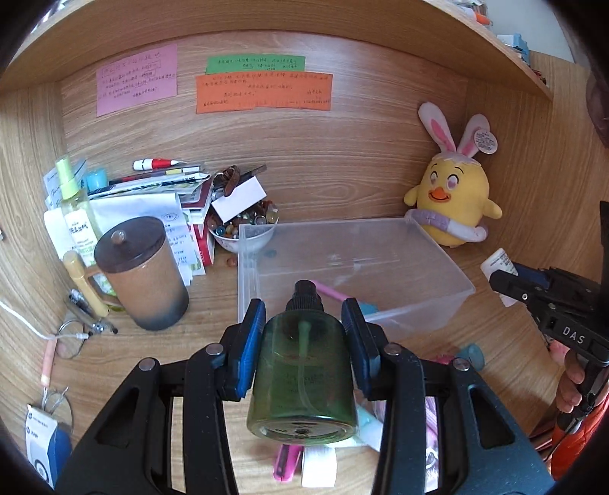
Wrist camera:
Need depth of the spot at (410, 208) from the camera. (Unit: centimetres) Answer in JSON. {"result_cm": 49.1}
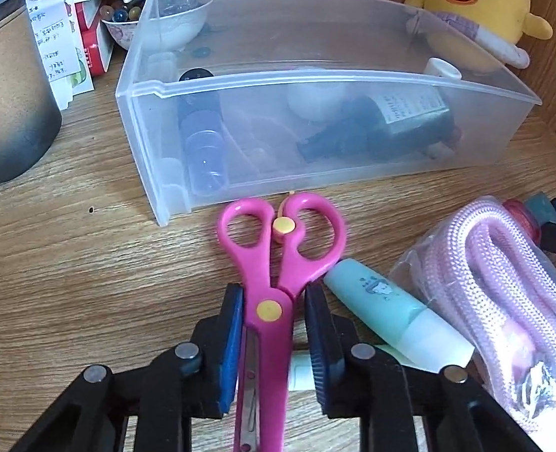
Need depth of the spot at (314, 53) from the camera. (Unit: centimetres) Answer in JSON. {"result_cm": 25.6}
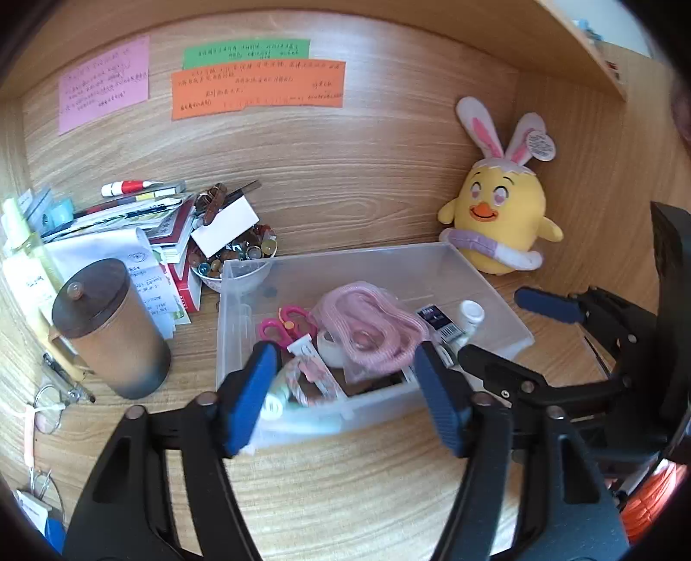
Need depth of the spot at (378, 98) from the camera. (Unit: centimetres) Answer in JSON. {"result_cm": 28.8}
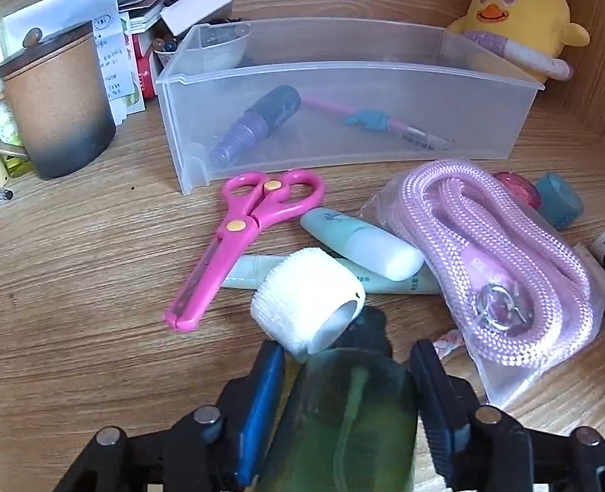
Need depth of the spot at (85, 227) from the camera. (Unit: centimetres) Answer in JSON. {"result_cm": 19.7}
